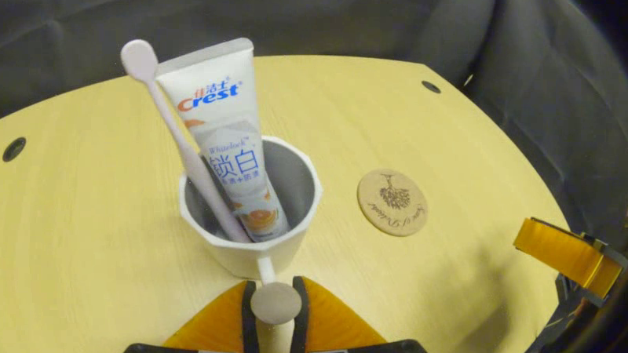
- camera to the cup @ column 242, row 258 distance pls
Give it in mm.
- about 134mm
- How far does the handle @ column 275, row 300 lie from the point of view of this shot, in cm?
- about 10.9cm
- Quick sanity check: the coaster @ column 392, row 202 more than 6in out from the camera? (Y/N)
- Y
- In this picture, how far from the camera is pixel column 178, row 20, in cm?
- about 36.3cm
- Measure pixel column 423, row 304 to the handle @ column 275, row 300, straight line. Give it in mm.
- about 197mm
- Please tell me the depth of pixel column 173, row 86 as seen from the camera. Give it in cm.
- about 8.8cm
